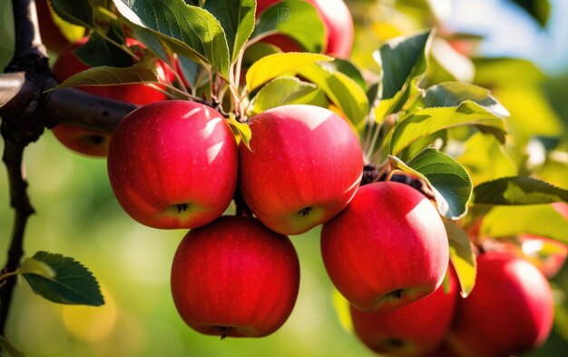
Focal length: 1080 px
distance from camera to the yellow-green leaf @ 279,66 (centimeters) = 65
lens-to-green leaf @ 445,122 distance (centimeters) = 65
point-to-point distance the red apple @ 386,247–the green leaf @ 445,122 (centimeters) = 8
